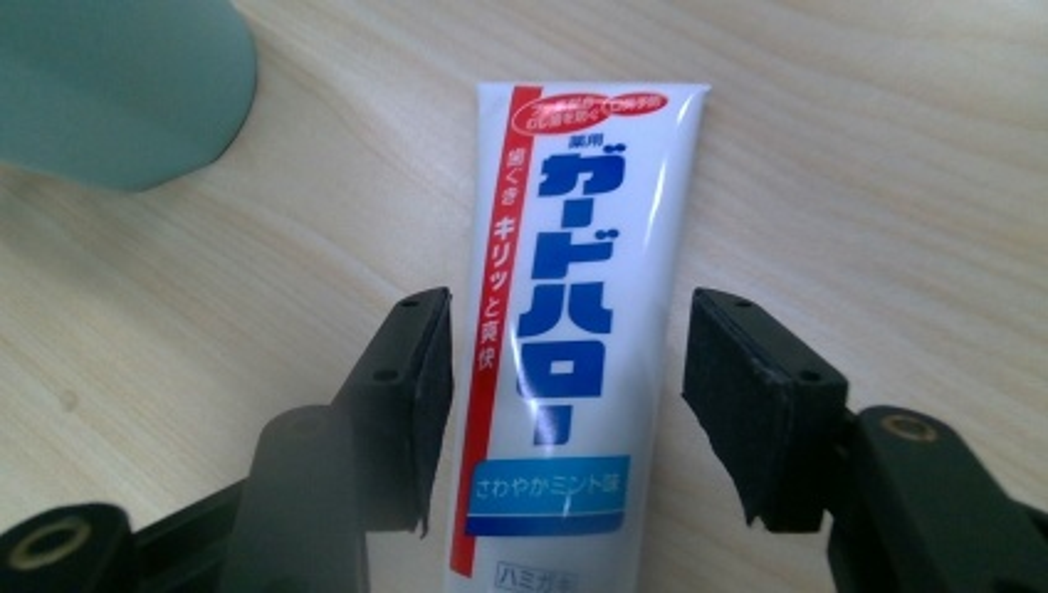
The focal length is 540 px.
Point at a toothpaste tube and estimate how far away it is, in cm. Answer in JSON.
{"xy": [587, 144], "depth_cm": 13.0}
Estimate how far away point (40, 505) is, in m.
0.15
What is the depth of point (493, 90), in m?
0.14
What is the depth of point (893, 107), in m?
0.14
